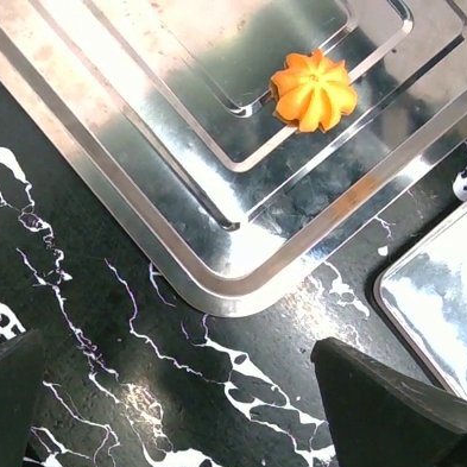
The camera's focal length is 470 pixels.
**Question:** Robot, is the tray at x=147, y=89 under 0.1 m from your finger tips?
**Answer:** no

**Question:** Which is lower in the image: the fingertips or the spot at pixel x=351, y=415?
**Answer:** the spot at pixel x=351, y=415

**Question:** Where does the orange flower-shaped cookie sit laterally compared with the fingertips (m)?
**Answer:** 0.065 right

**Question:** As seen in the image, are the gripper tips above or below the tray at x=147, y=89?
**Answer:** below

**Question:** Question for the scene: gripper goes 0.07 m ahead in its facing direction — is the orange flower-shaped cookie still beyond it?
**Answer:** yes

